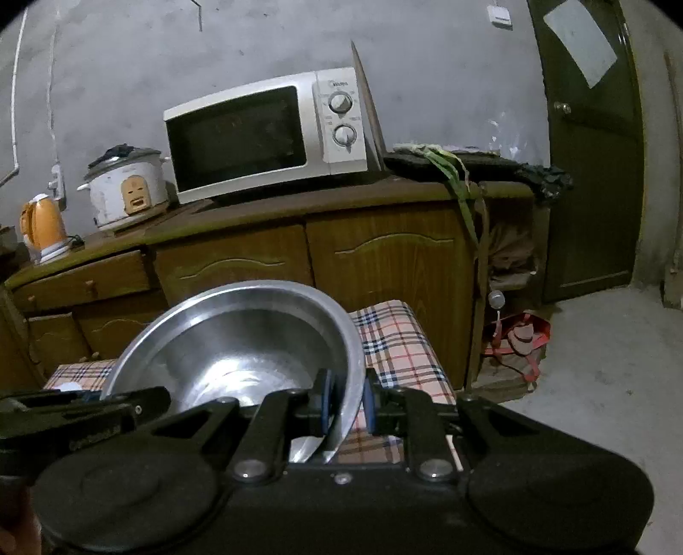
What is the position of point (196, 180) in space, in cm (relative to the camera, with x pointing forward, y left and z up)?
(66.5, 35.1, 28.4)

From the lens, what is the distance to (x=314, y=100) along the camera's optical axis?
59.0cm

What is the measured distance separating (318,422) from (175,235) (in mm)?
685

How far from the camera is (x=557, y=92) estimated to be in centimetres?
90.5

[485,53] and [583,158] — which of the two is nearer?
[485,53]

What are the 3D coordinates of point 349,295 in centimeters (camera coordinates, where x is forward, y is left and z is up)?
(71.9, -1.5, 1.0)

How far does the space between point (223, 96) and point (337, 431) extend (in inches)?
29.05

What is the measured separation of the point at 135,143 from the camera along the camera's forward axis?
3.126ft

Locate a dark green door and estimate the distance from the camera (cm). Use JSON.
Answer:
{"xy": [593, 171], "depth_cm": 108.3}

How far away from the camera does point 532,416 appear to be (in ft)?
2.816

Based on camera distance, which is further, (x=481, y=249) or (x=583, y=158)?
(x=583, y=158)

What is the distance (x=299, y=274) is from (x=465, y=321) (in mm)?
427

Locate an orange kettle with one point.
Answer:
[42,226]

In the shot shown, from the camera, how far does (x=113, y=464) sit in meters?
0.046

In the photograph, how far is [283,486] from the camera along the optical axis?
0.168 feet

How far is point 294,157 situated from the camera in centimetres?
65.3

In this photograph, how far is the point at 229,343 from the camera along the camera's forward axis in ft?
0.675

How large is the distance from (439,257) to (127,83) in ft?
4.392

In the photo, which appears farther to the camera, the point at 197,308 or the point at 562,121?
the point at 562,121
